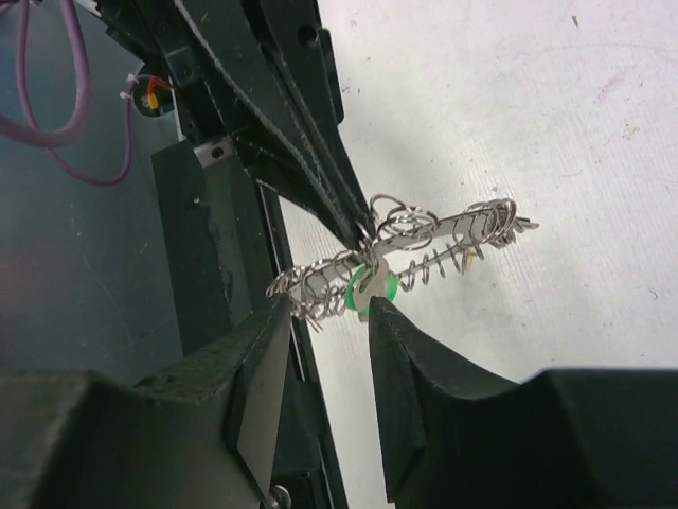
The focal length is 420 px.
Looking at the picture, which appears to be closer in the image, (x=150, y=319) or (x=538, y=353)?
(x=538, y=353)

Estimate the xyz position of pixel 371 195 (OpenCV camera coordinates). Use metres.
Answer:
(0.037, -0.061, 0.445)

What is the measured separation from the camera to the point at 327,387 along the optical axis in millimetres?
429

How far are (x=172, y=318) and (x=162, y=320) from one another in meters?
0.014

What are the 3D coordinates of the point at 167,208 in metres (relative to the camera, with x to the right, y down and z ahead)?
(-0.213, -0.056, 0.525)

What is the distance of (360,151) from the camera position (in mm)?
456

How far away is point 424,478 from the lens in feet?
0.222

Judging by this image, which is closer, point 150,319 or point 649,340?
point 649,340

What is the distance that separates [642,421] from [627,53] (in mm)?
477

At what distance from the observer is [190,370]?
80mm

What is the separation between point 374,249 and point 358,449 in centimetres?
31.1

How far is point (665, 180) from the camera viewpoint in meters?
0.361

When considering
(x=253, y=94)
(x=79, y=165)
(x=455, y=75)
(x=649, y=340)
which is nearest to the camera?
(x=253, y=94)

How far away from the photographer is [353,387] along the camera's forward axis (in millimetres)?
421

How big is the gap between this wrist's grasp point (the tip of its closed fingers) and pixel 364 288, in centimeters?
3.4

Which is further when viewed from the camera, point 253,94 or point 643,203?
point 643,203

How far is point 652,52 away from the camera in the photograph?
380 millimetres

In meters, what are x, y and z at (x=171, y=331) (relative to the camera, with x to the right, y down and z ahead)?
(-0.199, 0.094, 0.498)

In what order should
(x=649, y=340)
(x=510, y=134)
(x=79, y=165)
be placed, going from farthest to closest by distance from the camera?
(x=79, y=165), (x=510, y=134), (x=649, y=340)

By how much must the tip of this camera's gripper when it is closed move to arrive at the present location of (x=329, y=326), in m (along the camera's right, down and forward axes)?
(-0.004, 0.058, 0.289)

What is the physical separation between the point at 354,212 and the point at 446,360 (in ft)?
0.274

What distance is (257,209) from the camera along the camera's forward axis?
1.594ft

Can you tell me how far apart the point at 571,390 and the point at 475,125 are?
0.431 meters

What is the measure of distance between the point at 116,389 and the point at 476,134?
1.426ft

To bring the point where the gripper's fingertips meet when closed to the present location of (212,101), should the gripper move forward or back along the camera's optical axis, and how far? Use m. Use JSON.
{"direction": "forward", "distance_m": 0.037}

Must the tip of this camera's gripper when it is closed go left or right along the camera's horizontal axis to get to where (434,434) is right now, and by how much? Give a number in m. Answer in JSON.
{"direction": "right", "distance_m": 0.016}

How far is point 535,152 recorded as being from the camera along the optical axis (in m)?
0.399
